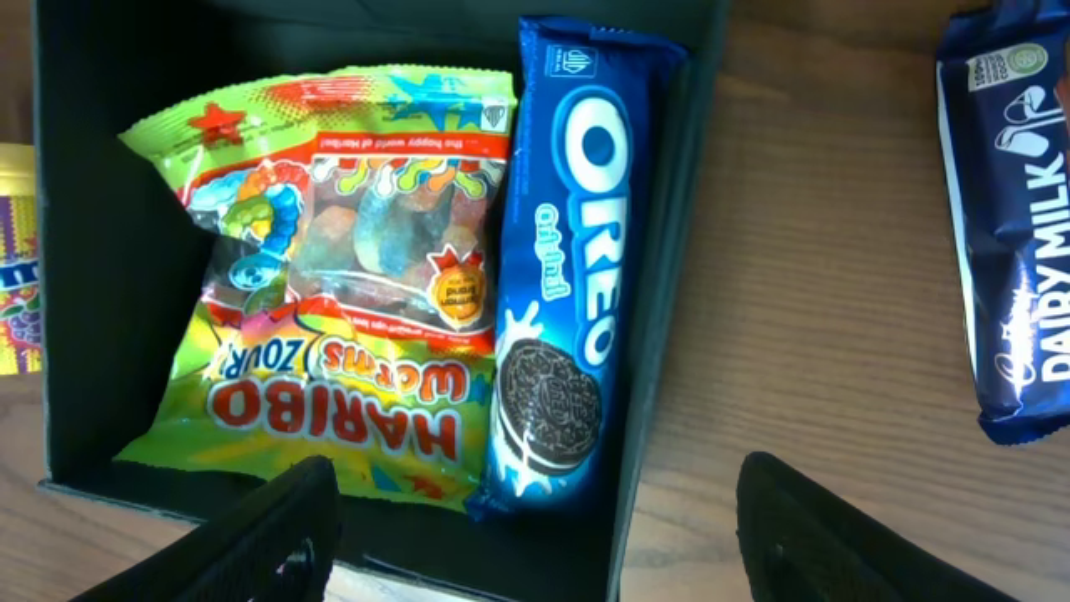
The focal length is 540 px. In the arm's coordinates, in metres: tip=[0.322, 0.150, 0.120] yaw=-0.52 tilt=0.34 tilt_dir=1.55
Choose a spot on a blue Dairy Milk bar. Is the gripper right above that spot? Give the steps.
Blue Dairy Milk bar: pixel (1012, 218)
Spot straight below the gripper: (574, 369)
Offset right in the image ≈ 0.136 m
Offset up in the image ≈ 0.052 m
Image right, in the arm's axes = (cos(yaw), sin(yaw)) = (cos(-0.52), sin(-0.52)) = (0.868, -0.497)
Image up, in the arm's axes = (-sin(yaw), cos(yaw)) = (0.497, 0.868)
Move = offset right × image right + offset up × image up = 0.136 × (0.868, -0.497) + 0.052 × (0.497, 0.868) = (0.144, -0.022) m
Target = tip + move = (0.322, 0.150) + (0.144, -0.022) = (0.466, 0.128) m
Distance to move = √(0.144² + (-0.022)²) = 0.146 m
Lined up (within 0.02 m)? 0.146 ≥ 0.02, so no
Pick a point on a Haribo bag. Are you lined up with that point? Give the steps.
Haribo bag: pixel (326, 285)
Spot straight below the gripper: (574, 369)
Offset right in the image ≈ -0.100 m
Offset up in the image ≈ 0.023 m
Image right, in the arm's axes = (cos(yaw), sin(yaw)) = (cos(-0.52), sin(-0.52)) = (0.868, -0.497)
Image up, in the arm's axes = (-sin(yaw), cos(yaw)) = (0.497, 0.868)
Move = offset right × image right + offset up × image up = -0.100 × (0.868, -0.497) + 0.023 × (0.497, 0.868) = (-0.075, 0.070) m
Target = tip + move = (0.322, 0.150) + (-0.075, 0.070) = (0.247, 0.220) m
Distance to move = √((-0.075)² + 0.070²) = 0.103 m
Lined up (within 0.02 m)? 0.103 ≥ 0.02, so no
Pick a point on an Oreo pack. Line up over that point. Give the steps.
Oreo pack: pixel (564, 285)
Spot straight below the gripper: (574, 369)
Offset right in the image ≈ -0.005 m
Offset up in the image ≈ 0.028 m
Image right, in the arm's axes = (cos(yaw), sin(yaw)) = (cos(-0.52), sin(-0.52)) = (0.868, -0.497)
Image up, in the arm's axes = (-sin(yaw), cos(yaw)) = (0.497, 0.868)
Move = offset right × image right + offset up × image up = -0.005 × (0.868, -0.497) + 0.028 × (0.497, 0.868) = (0.010, 0.027) m
Target = tip + move = (0.322, 0.150) + (0.010, 0.027) = (0.332, 0.177) m
Distance to move = √(0.010² + 0.027²) = 0.029 m
Already lined up (within 0.02 m)? 0.029 ≥ 0.02, so no
